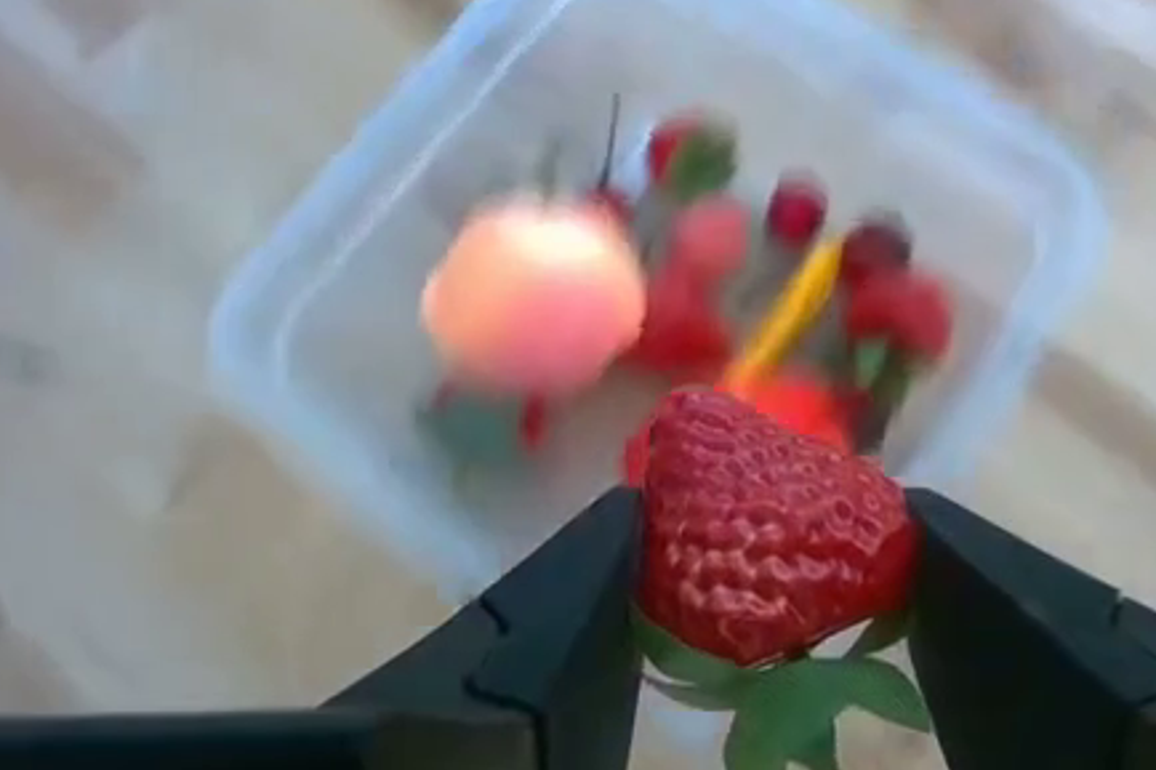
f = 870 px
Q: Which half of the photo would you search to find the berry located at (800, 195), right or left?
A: Right.
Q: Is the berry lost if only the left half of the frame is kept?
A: Yes.
